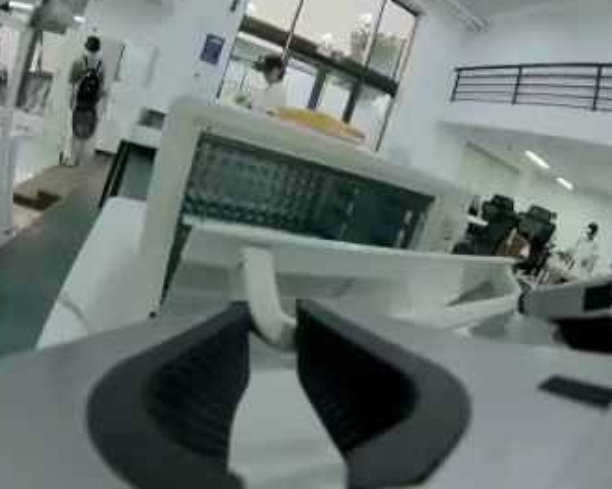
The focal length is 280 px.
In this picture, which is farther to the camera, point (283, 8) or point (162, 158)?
point (283, 8)

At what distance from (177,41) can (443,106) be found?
18.090 ft

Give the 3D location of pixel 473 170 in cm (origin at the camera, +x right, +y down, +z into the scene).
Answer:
(417.2, -162.6, 626.6)

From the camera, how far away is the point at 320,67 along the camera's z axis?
439.6 centimetres

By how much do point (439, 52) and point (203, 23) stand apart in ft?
16.060

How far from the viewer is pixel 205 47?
3.313 m

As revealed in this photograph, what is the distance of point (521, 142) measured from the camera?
4.382m

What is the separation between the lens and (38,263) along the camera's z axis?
114.9cm

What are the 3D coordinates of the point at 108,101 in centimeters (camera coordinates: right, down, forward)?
(-274.4, -184.3, 293.2)

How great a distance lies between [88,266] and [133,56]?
13.632 ft

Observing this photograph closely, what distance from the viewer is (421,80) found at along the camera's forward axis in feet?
16.266

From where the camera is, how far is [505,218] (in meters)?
2.336

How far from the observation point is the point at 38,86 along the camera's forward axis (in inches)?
108.37

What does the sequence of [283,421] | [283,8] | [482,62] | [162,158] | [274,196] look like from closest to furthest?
[162,158]
[283,421]
[274,196]
[283,8]
[482,62]

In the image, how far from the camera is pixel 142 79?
303.9 centimetres

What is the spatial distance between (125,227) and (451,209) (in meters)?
0.563

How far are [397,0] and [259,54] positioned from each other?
3319 millimetres

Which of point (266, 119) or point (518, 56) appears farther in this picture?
point (518, 56)

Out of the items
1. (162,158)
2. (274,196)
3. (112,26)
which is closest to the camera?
(162,158)

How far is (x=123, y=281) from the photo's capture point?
0.351 metres

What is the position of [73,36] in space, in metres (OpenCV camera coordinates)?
(-2.959, -2.441, 2.133)

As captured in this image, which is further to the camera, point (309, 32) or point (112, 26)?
point (309, 32)

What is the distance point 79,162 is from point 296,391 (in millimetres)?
3989
